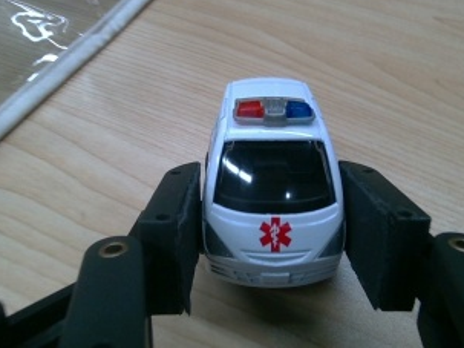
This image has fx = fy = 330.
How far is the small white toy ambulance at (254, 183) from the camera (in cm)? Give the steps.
Physical size ≈ 3.4 cm
Endpoints: (205, 183), (339, 183)
Size in pixels = 339 − 205 = 134 px
Depth = focal length × physical size / size in pixels = 330 × 3.4 / 134 = 8.4 cm
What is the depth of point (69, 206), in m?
0.128
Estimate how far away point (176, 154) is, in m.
0.141
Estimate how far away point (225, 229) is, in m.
0.081
